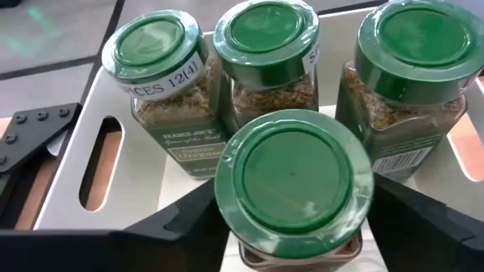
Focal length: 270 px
Question: Is the white tray located at [83, 117] positioned less than 30cm from the arm's fingertips? Write 1 for yes and 0 for no.
Answer: 1

